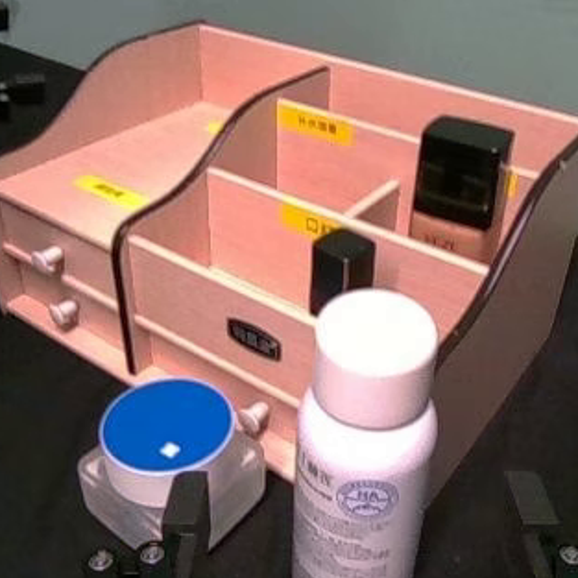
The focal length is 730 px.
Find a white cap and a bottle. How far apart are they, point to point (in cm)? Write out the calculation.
White cap: pixel (373, 333), depth ≈ 20.6 cm
Bottle: pixel (366, 412), depth ≈ 20.3 cm
Gap in the image plane ≈ 2.2 cm
Depth gap = 20.6 - 20.3 = 0.3 cm
Distance = sqrt(gap in the image plane^2 + depth gap^2) = sqrt(2.2^2 + 0.3^2) = 2.2 cm
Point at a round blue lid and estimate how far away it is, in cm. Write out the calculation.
Pixel: (168, 425)
Edges: (100, 426), (231, 426)
Apparent size = 231 - 100 = 131 px
Real size ≈ 5.3 cm
Distance = focal length * real size / apparent size = 730 * 5.3 / 131 = 29.5 cm
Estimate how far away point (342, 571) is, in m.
0.24
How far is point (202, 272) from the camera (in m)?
0.32
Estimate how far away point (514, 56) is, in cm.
52.7
